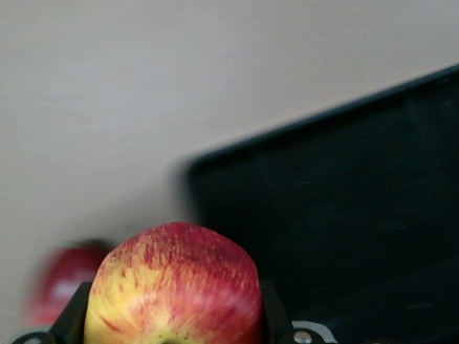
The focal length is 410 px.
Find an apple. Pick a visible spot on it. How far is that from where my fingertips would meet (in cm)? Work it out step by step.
Where the fingertips would meet: pixel (178, 299), depth ≈ 16.4 cm
Apple: pixel (174, 315), depth ≈ 13.0 cm
Forward = object depth − fingertip depth = 13.0 − 16.4 = -3.4 cm
Right of the fingertips ≈ 0.1 cm
Down from the fingertips ≈ -0.8 cm
Distance = √(forward² + right² + down²) = √((-3.4)² + 0.1² + (-0.8)²) = 3.5 cm
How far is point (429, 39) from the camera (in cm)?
35.4
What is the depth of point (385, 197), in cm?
35.3
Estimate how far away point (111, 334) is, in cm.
12.9
